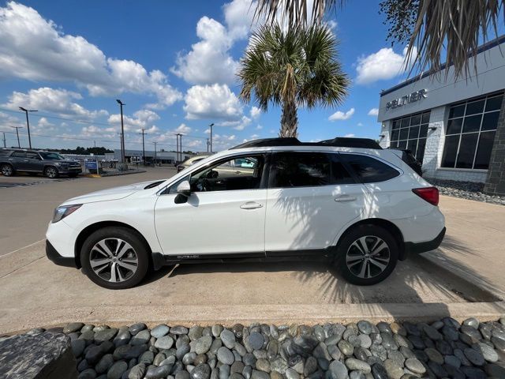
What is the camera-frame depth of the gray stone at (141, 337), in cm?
213.1
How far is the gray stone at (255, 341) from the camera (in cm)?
210.0
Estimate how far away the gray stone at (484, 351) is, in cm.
200.2
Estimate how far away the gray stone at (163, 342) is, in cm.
207.8
